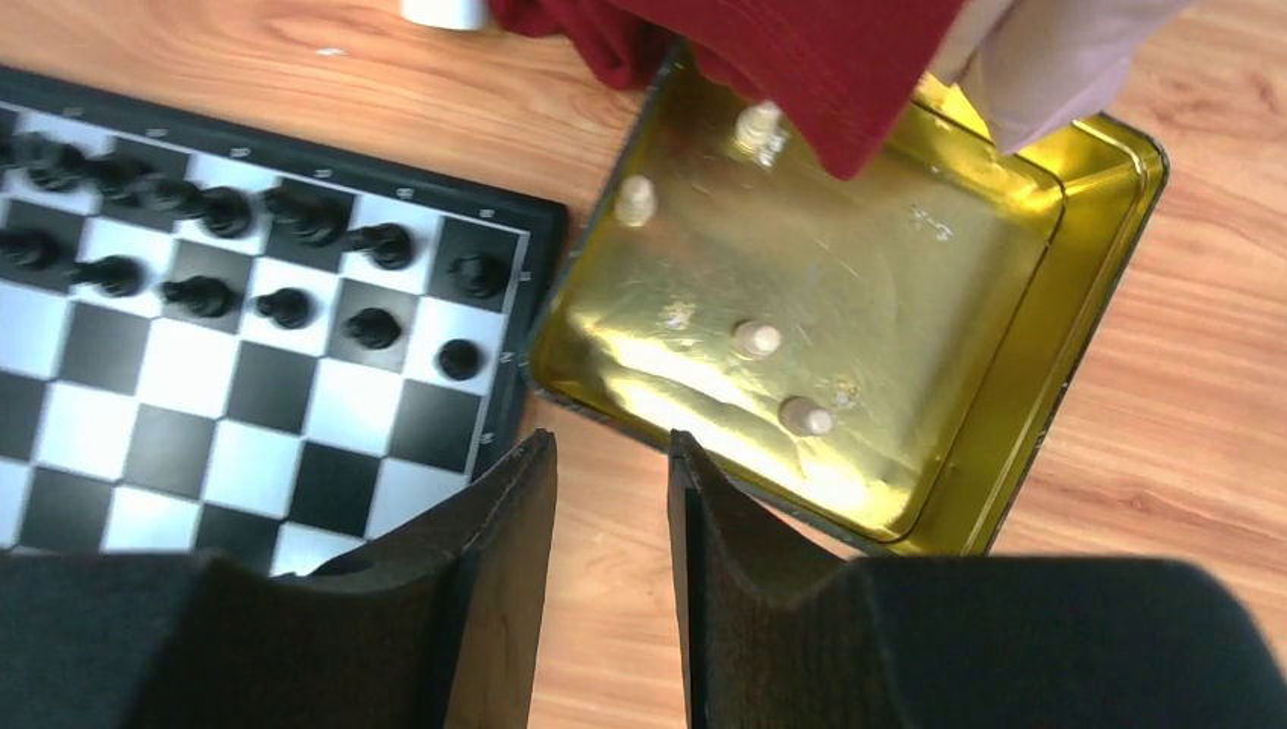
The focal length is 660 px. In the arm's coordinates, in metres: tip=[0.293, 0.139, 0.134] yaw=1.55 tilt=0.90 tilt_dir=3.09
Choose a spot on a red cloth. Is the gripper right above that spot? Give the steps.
Red cloth: pixel (833, 56)
Where the gripper would land: (612, 425)
Offset right in the image ≈ 0.045 m
Offset up in the image ≈ 0.081 m
Image right, in the arm's axes = (cos(yaw), sin(yaw)) = (cos(1.55), sin(1.55)) = (0.021, 1.000)
Image up, in the arm's axes = (-sin(yaw), cos(yaw)) = (-1.000, 0.021)
Move = offset right · image right + offset up · image up = 0.045 · (0.021, 1.000) + 0.081 · (-1.000, 0.021) = (-0.080, 0.047) m
Goal = tip + move = (0.293, 0.139) + (-0.080, 0.047) = (0.213, 0.186) m
Length of the move = √((-0.080)² + 0.047²) = 0.093 m
Lined up (within 0.02 m)? 0.093 ≥ 0.02, so no
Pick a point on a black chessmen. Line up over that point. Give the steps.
Black chessmen: pixel (202, 295)
Where the gripper would land: (612, 425)
Offset right in the image ≈ -0.150 m
Offset up in the image ≈ 0.046 m
Image right, in the arm's axes = (cos(yaw), sin(yaw)) = (cos(1.55), sin(1.55)) = (0.021, 1.000)
Image up, in the arm's axes = (-sin(yaw), cos(yaw)) = (-1.000, 0.021)
Move = offset right · image right + offset up · image up = -0.150 · (0.021, 1.000) + 0.046 · (-1.000, 0.021) = (-0.049, -0.149) m
Goal = tip + move = (0.293, 0.139) + (-0.049, -0.149) = (0.244, -0.010) m
Length of the move = √((-0.049)² + (-0.149)²) = 0.157 m
Lined up before moving (within 0.02 m)? 0.157 ≥ 0.02, so no
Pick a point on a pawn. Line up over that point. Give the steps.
Pawn: pixel (114, 272)
Where the gripper would land: (612, 425)
Offset right in the image ≈ -0.183 m
Offset up in the image ≈ 0.054 m
Image right, in the arm's axes = (cos(yaw), sin(yaw)) = (cos(1.55), sin(1.55)) = (0.021, 1.000)
Image up, in the arm's axes = (-sin(yaw), cos(yaw)) = (-1.000, 0.021)
Move = offset right · image right + offset up · image up = -0.183 · (0.021, 1.000) + 0.054 · (-1.000, 0.021) = (-0.058, -0.182) m
Goal = tip + move = (0.293, 0.139) + (-0.058, -0.182) = (0.235, -0.043) m
Length of the move = √((-0.058)² + (-0.182)²) = 0.191 m
Lined up before moving (within 0.02 m)? 0.191 ≥ 0.02, so no
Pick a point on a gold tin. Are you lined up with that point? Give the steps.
Gold tin: pixel (926, 272)
Where the gripper would land: (612, 425)
Offset right in the image ≈ 0.129 m
Offset up in the image ≈ 0.060 m
Image right, in the arm's axes = (cos(yaw), sin(yaw)) = (cos(1.55), sin(1.55)) = (0.021, 1.000)
Image up, in the arm's axes = (-sin(yaw), cos(yaw)) = (-1.000, 0.021)
Move = offset right · image right + offset up · image up = 0.129 · (0.021, 1.000) + 0.060 · (-1.000, 0.021) = (-0.057, 0.130) m
Goal = tip + move = (0.293, 0.139) + (-0.057, 0.130) = (0.236, 0.269) m
Length of the move = √((-0.057)² + 0.130²) = 0.142 m
Lined up (within 0.02 m)? 0.142 ≥ 0.02, so no
